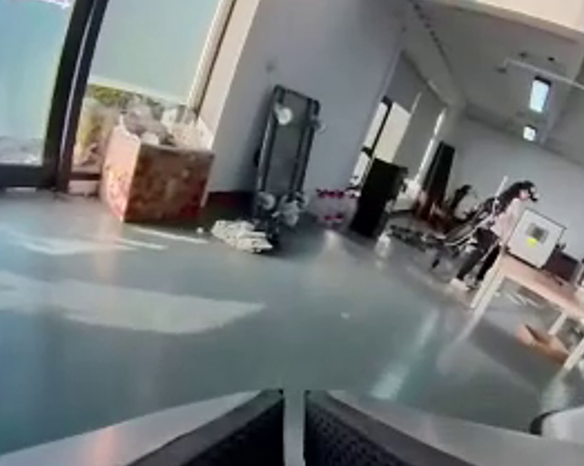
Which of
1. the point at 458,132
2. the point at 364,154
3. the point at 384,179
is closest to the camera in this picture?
the point at 384,179

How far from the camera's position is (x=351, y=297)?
2.056 metres

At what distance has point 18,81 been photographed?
1471 millimetres

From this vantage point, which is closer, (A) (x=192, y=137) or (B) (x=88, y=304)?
(B) (x=88, y=304)

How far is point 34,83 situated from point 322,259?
2158 millimetres

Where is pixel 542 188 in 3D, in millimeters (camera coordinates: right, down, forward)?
(4470, -785, 5182)

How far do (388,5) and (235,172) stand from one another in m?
2.518

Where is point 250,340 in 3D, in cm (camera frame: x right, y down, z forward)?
(-17.2, 44.6, 136.9)

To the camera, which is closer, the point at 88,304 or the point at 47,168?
the point at 88,304

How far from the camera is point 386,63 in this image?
3700mm

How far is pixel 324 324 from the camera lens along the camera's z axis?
167.3cm

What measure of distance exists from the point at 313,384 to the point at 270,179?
1.937m

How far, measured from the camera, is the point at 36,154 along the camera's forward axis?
5.731ft

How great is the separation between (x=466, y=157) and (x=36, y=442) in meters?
6.743

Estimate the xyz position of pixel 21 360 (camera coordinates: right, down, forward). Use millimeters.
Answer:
(-830, 392, 848)

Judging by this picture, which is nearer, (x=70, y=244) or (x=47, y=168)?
(x=70, y=244)

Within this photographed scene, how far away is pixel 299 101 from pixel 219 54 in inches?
31.47

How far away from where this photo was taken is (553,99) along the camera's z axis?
3.395 metres

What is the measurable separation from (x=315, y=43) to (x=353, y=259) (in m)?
1.861

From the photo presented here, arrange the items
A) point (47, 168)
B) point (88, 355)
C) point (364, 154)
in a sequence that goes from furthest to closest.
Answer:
point (364, 154) > point (47, 168) > point (88, 355)

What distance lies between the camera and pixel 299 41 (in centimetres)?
251.9

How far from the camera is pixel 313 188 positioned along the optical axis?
369.4cm

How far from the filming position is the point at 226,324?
140.6 cm
